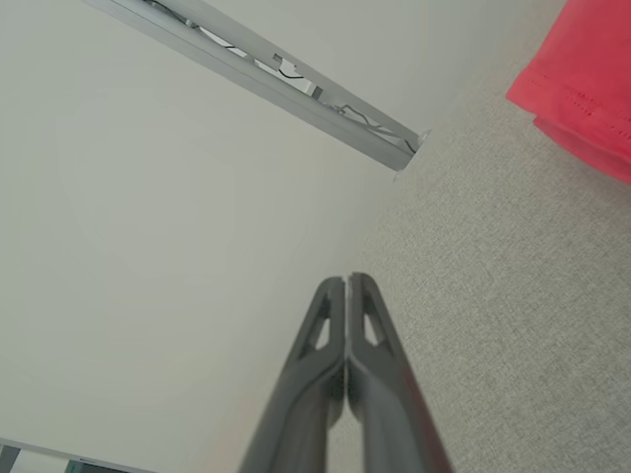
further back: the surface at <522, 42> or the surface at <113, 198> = The surface at <113, 198>.
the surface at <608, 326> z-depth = 17.9 centimetres.
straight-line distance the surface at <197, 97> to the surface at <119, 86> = 11.1 centimetres.
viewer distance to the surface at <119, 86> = 68.9 centimetres.
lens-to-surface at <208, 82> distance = 68.9 centimetres.
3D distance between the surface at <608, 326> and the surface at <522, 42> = 25.6 centimetres.
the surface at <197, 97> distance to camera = 70.0 centimetres.
